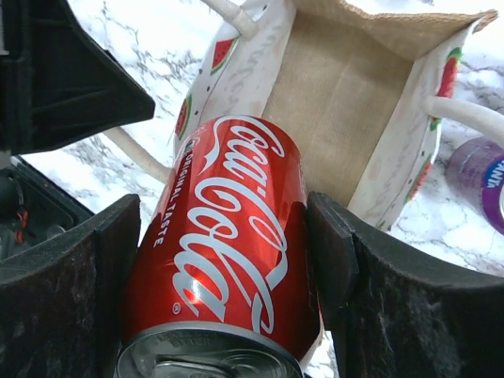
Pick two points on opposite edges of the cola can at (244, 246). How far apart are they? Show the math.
Physical size ≈ 5.5 cm
Edges: (139, 246), (306, 246)
Apparent size = 306 − 139 = 167 px
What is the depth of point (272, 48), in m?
0.309
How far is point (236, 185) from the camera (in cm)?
13.0
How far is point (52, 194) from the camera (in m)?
0.455
